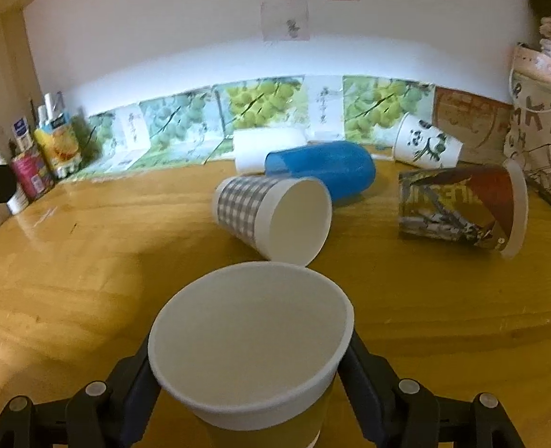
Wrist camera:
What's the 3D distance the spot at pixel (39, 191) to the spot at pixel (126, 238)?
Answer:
It comes to 14.2 inches.
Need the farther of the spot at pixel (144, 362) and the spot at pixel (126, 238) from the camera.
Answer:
The farther one is the spot at pixel (126, 238).
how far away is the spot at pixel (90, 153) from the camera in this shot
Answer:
It's roughly 22.0 inches from the lens.
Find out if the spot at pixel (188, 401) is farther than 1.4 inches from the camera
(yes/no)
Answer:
Yes
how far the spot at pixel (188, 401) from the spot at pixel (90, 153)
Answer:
Roughly 26.1 inches.
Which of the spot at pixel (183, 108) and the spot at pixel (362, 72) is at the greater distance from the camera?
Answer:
The spot at pixel (183, 108), by depth.
